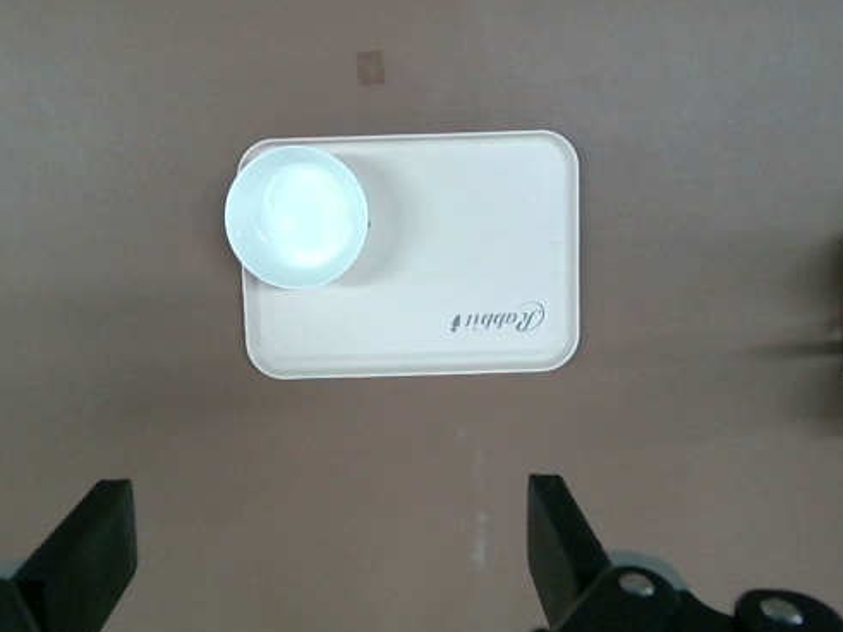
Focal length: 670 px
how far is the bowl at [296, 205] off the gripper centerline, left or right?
0.061 metres to the left

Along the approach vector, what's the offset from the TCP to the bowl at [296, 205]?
0.431 metres

